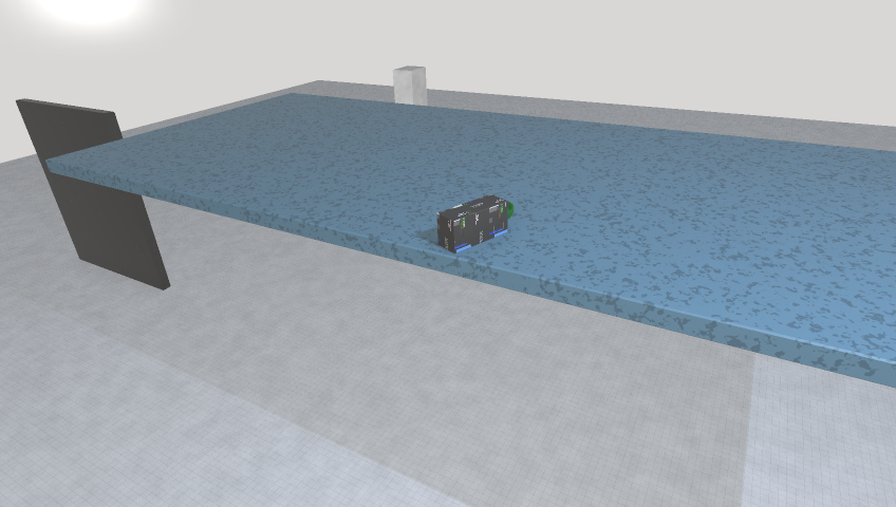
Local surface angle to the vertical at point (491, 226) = 0 degrees
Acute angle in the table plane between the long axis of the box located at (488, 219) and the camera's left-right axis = 39 degrees
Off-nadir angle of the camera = 62 degrees
